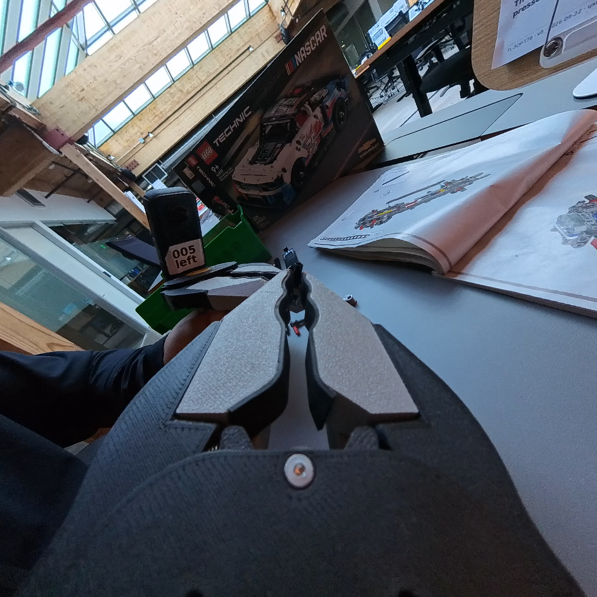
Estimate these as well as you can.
* **pixel (346, 438) or the thin black pin at (296, 274) farther away:** The thin black pin at (296, 274)
* **camera distance difference pixel (142, 324) vs pixel (196, 373):** 427.3 centimetres
* **closer to camera (pixel (307, 158) vs pixel (294, 403)):** Pixel (294, 403)
* **pixel (366, 366) depth estimate:** 7.7 centimetres
* **measured depth of pixel (7, 239):** 330.8 centimetres
